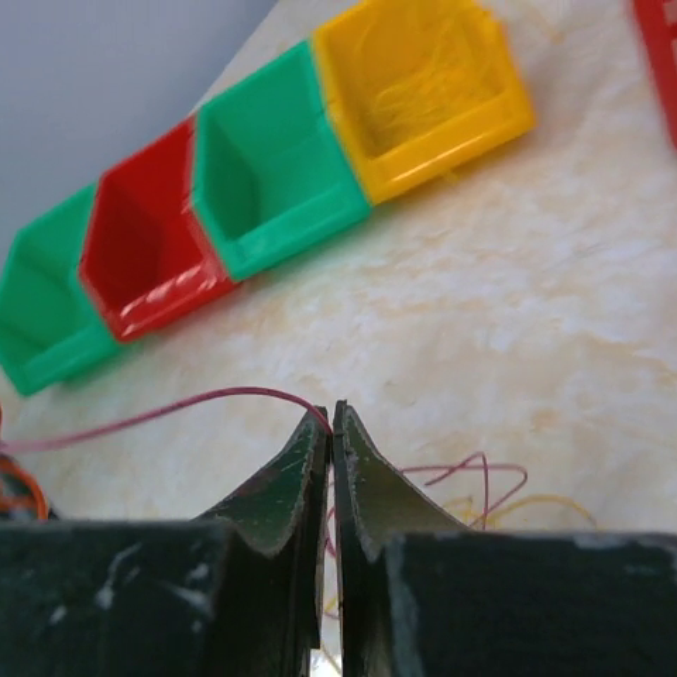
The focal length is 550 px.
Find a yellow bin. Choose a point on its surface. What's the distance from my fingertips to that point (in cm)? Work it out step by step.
Where the fingertips would meet: at (333, 418), depth ≈ 14.9 cm
Yellow bin: at (421, 81), depth ≈ 48.1 cm
Ahead = object depth - fingertip depth = 48.1 - 14.9 = 33.2 cm
Right of the fingertips ≈ 6.9 cm
Down from the fingertips ≈ -25.0 cm
Distance = √(ahead² + right² + down²) = √(33.2² + 6.9² + (-25.0)²) = 42.1 cm
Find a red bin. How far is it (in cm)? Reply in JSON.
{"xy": [151, 267], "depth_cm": 53.1}
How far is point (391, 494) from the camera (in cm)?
8.9
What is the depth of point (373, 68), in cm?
47.5
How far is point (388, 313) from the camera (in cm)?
36.8
